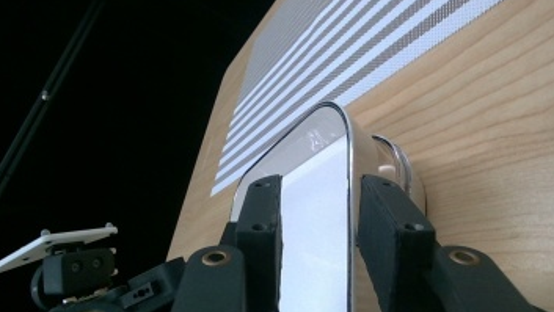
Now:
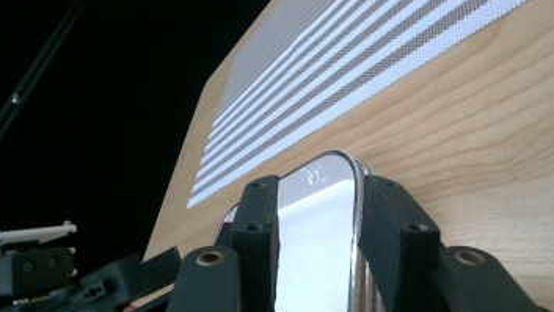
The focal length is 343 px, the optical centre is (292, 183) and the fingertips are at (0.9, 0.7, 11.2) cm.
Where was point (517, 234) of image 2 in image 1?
out of view
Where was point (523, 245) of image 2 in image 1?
out of view
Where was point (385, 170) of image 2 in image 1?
[415, 146]
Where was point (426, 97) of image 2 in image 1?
[459, 67]
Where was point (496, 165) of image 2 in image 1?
[543, 133]
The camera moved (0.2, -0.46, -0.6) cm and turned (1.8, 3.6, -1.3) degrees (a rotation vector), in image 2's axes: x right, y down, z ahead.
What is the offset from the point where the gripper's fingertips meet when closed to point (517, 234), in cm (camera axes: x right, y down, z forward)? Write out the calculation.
Match in image 1: out of view, so can't triangulate
Estimated depth ≈ 11.4 cm
Right of the camera = (x − centre x) × depth / focal length = (517 − 292) × 11.4 / 343 = 7.5 cm
Down from the camera = (y − centre y) × depth / focal length = (234 − 183) × 11.4 / 343 = 1.7 cm
Offset = (right, down, depth) − fingertips = (7.5, 1.7, 11.4) − (0.9, 0.7, 11.2) = (6.6, 1.0, 0.2) cm
Between the fingers? no
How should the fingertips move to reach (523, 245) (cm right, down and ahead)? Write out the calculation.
Match in image 1: out of view, so can't triangulate
Estimated depth ≈ 11.1 cm
Right of the camera = (x − centre x) × depth / focal length = (523 − 292) × 11.1 / 343 = 7.5 cm
Down from the camera = (y − centre y) × depth / focal length = (245 − 183) × 11.1 / 343 = 2.0 cm
Offset = (right, down, depth) − fingertips = (7.5, 2.0, 11.1) − (0.9, 0.7, 11.2) = (6.6, 1.3, -0.1) cm
Between the fingers? no
